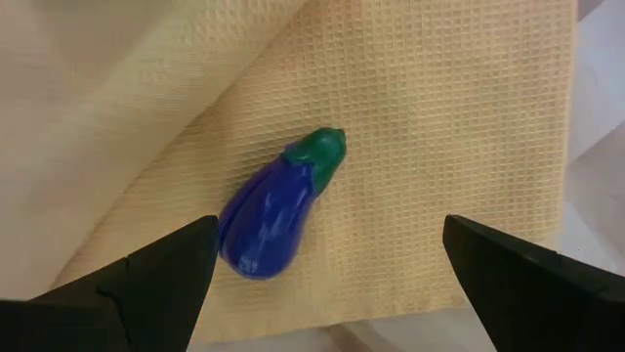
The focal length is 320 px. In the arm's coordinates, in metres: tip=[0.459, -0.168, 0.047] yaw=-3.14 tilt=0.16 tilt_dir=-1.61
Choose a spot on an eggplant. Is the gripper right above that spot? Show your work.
Eggplant: at (276, 207)
Where the gripper would land: (332, 194)
Gap right in the picture: about -0.024 m
Gap up in the picture: about 0.002 m
Picture right, in the arm's axes = (cos(yaw), sin(yaw)) = (cos(-3.14), sin(-3.14)) = (-1.000, -0.002)
Picture up, in the arm's axes = (-sin(yaw), cos(yaw)) = (0.002, -1.000)
Move = gap right * picture right + gap up * picture up = -0.024 * (-1.000, -0.002) + 0.002 * (0.002, -1.000) = (0.024, -0.002) m
New position = tip + move = (0.459, -0.168) + (0.024, -0.002) = (0.483, -0.170) m
Length of the move = sqrt(0.024^2 + (-0.002)^2) = 0.024 m
Lined up (within 0.02 m)? 0.024 >= 0.02, so no
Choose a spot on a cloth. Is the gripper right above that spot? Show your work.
Cloth: at (439, 127)
Where the gripper would land: (332, 194)
Gap right in the picture: about 0.051 m
Gap up in the picture: about 0.032 m
Picture right, in the arm's axes = (cos(yaw), sin(yaw)) = (cos(-3.14), sin(-3.14)) = (-1.000, -0.002)
Picture up, in the arm's axes = (-sin(yaw), cos(yaw)) = (0.002, -1.000)
Move = gap right * picture right + gap up * picture up = 0.051 * (-1.000, -0.002) + 0.032 * (0.002, -1.000) = (-0.051, -0.032) m
New position = tip + move = (0.459, -0.168) + (-0.051, -0.032) = (0.408, -0.200) m
Length of the move = sqrt((-0.051)^2 + (-0.032)^2) = 0.060 m
Lined up (within 0.02 m)? 0.060 >= 0.02, so no
